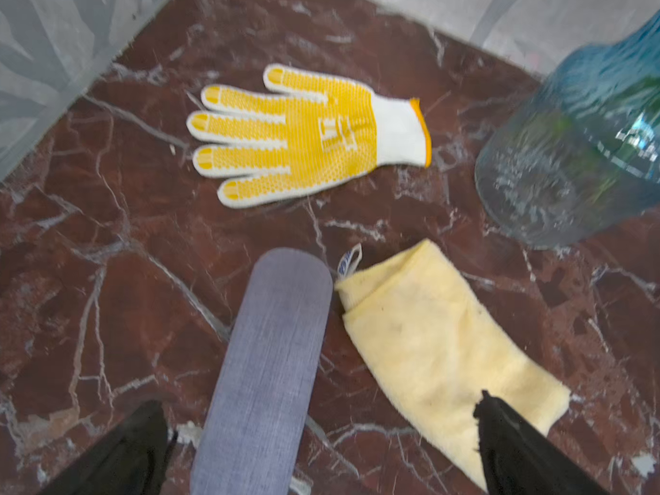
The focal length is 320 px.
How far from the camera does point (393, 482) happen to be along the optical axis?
0.228 m

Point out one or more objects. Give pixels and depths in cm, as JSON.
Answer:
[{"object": "grey case", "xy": [261, 371], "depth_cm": 20.0}, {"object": "yellow cloth", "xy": [435, 335], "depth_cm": 23.5}]

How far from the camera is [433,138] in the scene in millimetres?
339

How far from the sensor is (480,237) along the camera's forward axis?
0.308m

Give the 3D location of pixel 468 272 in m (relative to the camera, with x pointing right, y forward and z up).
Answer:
(0.124, 0.294, -0.020)

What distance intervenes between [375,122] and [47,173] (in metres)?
0.286

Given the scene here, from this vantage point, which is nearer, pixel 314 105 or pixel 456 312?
pixel 456 312

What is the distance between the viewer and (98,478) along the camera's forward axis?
0.069 metres

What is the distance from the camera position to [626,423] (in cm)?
27.3

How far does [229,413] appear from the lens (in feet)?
0.629

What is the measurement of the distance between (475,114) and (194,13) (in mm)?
327

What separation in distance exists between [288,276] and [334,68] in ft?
0.782

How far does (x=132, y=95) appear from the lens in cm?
29.0

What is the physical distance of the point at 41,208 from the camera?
0.242m

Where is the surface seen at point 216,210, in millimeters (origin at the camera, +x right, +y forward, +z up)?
(-96, 268, 29)

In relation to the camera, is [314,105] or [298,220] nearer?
[298,220]

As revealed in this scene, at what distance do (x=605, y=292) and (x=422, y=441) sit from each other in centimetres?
22.5

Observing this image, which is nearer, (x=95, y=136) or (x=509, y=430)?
(x=509, y=430)
